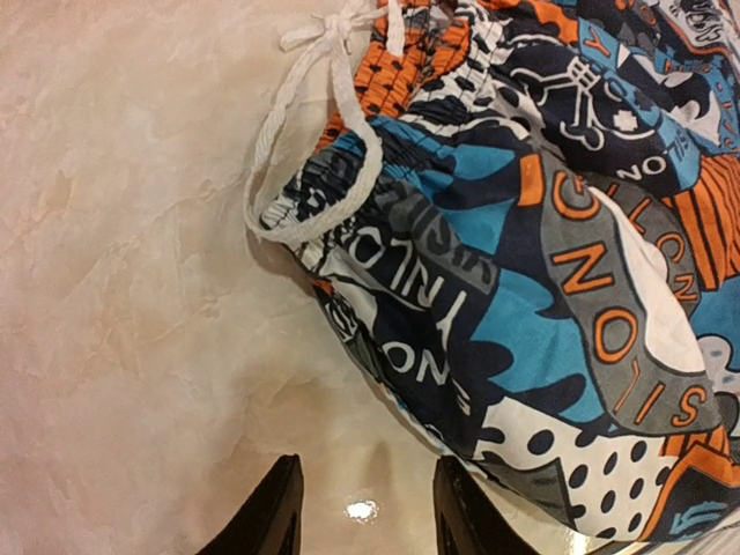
Does the TCP fall short of the cloth at <530, 278> after 0.06 m along its heading? Answer yes or no.

No

Does the TCP fall short of the white drawstring at <327, 37> after 0.2 m along its heading? Answer yes or no.

No

Which way must you shift to be aligned with the white drawstring at <327, 37>: left or right?

left

In the gripper's own coordinates, how far up or down is the cloth at <530, 278> from its approach axis? Use m. Use signs: + is up.

+0.038

Tell me the sideways offset of the cloth at <530, 278> relative to the end effector. Use m. Use signs: + is right.

+0.048

